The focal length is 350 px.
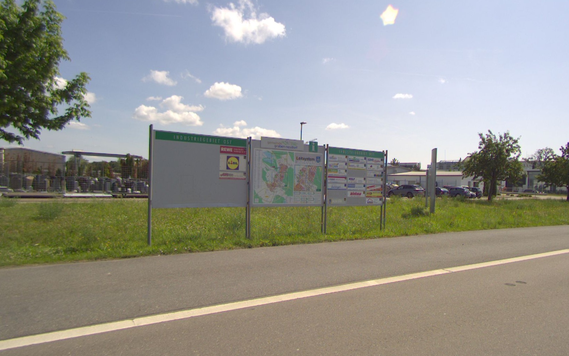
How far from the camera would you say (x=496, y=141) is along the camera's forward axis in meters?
26.4

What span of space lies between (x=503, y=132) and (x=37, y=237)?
30386mm

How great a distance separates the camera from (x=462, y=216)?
1506 cm

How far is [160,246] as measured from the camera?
795cm

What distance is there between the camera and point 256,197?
9.75m

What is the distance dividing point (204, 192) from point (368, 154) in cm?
575

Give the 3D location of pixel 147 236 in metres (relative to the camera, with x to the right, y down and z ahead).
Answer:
(-3.25, 1.34, 8.23)

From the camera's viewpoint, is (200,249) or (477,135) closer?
(200,249)

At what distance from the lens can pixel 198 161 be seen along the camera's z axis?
8.93 meters

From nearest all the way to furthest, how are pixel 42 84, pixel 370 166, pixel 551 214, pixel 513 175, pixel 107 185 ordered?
pixel 42 84 → pixel 370 166 → pixel 551 214 → pixel 513 175 → pixel 107 185

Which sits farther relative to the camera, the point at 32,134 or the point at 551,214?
the point at 551,214

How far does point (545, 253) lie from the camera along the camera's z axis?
806cm

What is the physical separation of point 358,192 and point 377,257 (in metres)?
4.32

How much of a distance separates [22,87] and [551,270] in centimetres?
1245

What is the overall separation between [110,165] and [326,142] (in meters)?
56.7

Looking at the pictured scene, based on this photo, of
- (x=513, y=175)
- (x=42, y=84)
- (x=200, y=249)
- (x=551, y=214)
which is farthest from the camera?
(x=513, y=175)

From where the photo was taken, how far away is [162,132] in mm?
8439

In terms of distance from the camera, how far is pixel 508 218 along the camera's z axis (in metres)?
15.8

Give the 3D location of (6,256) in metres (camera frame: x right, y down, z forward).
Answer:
(-5.40, 1.46, 6.82)

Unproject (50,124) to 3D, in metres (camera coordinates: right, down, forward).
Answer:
(-6.42, -1.40, 9.70)

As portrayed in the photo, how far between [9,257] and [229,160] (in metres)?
5.02

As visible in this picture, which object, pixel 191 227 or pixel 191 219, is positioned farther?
pixel 191 219

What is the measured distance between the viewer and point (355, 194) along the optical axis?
37.8 ft
